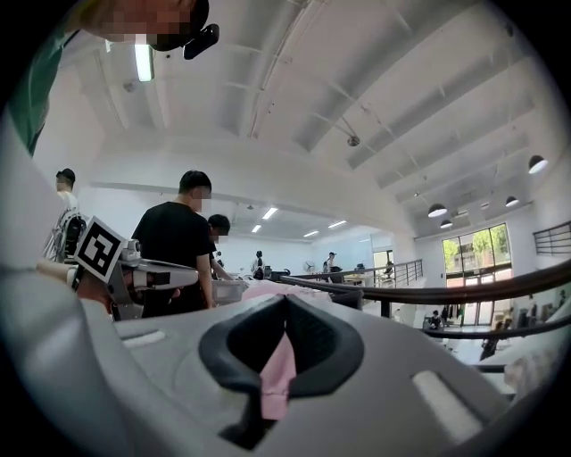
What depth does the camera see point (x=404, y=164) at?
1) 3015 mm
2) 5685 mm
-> 1
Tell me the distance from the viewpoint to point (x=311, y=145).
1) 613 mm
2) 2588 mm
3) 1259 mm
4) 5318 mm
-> 2
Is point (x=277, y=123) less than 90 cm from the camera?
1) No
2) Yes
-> 1
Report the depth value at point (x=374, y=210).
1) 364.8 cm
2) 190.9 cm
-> 1
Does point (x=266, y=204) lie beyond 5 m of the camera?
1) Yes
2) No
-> 2
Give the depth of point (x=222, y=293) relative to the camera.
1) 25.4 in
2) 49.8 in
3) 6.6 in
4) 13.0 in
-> 2
